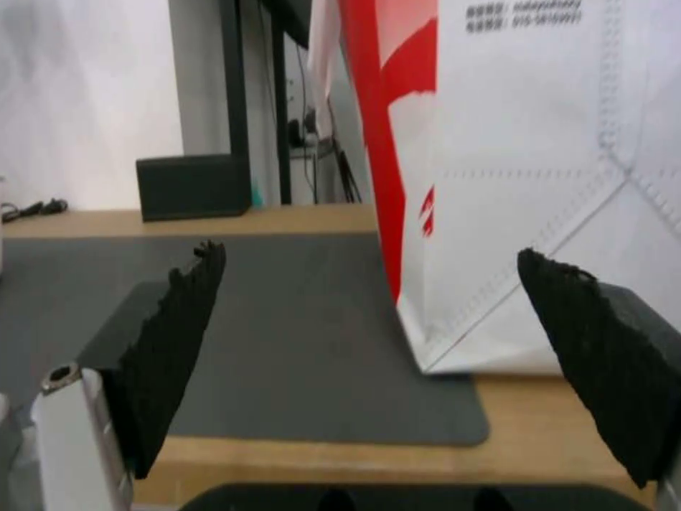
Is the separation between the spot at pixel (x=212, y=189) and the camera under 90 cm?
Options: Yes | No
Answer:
Yes
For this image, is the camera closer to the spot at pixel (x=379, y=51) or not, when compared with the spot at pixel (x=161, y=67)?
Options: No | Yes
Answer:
Yes
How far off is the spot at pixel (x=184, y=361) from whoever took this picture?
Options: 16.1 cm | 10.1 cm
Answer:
10.1 cm
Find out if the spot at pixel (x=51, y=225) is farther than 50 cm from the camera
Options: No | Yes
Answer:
Yes
